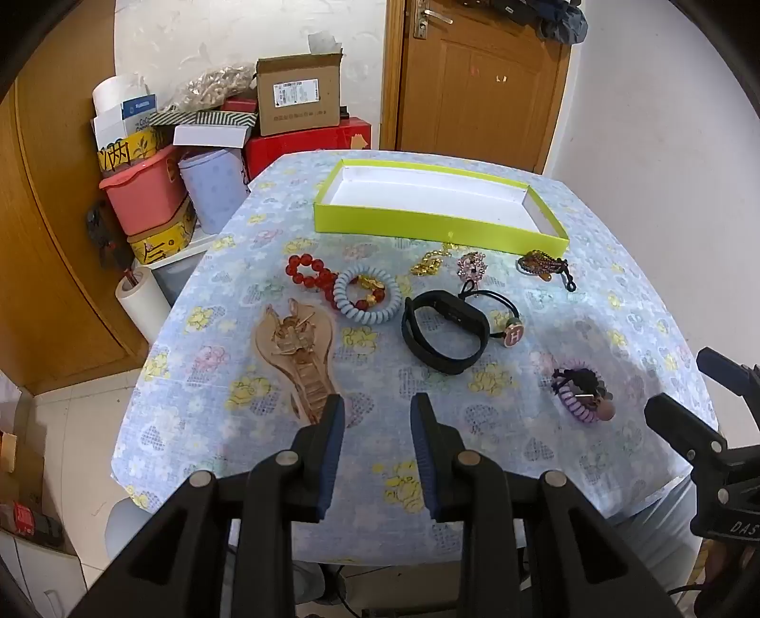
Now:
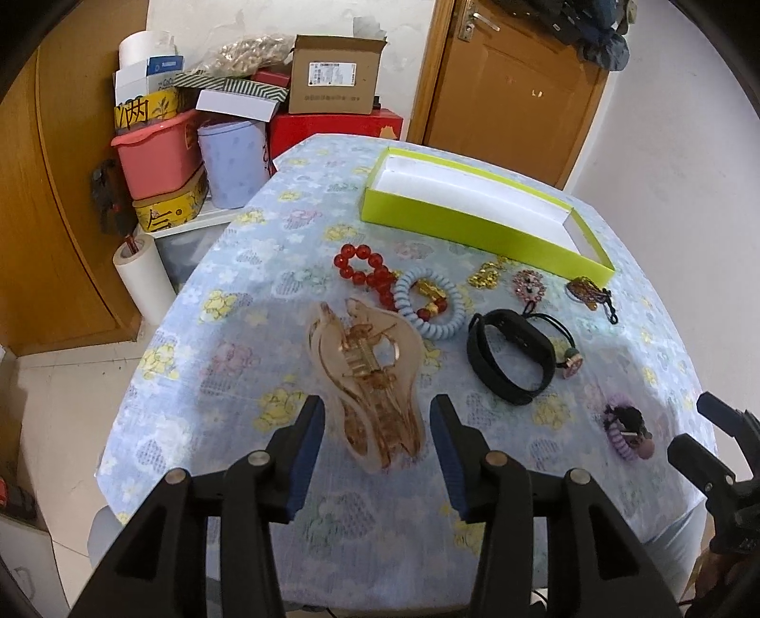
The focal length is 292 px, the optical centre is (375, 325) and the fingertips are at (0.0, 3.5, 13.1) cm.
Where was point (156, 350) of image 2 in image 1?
[154, 359]
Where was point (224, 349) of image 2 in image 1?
[204, 351]
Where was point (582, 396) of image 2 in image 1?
[528, 363]
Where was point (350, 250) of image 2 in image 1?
[295, 260]
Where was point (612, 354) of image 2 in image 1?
[569, 321]
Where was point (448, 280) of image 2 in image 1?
[385, 272]
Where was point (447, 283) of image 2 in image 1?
[384, 275]
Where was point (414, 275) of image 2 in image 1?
[351, 273]
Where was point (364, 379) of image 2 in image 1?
[290, 356]
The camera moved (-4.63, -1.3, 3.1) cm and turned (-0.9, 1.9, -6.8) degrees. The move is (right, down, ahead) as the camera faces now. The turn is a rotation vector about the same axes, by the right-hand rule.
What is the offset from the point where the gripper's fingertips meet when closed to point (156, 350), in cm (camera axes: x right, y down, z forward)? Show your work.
In image 1: (154, 359)
Lens distortion: too large to triangulate
Depth ≈ 14.4 cm
Right of the camera ≈ -13.6 cm
Down from the camera ≈ 1.5 cm
From the fingertips = (right, down, depth) - fingertips = (-13.6, 1.5, 14.4) - (0.0, 3.5, 13.1) = (-13.6, -2.0, 1.3) cm
Is that point where the fingertips would close? no
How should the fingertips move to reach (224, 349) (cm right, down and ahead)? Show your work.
In image 1: (204, 351)
Lens distortion: too large to triangulate
Depth ≈ 15.5 cm
Right of the camera ≈ -8.8 cm
Down from the camera ≈ 1.4 cm
From the fingertips = (right, down, depth) - fingertips = (-8.8, 1.4, 15.5) - (0.0, 3.5, 13.1) = (-8.8, -2.1, 2.4) cm
Is that point where the fingertips would close? no
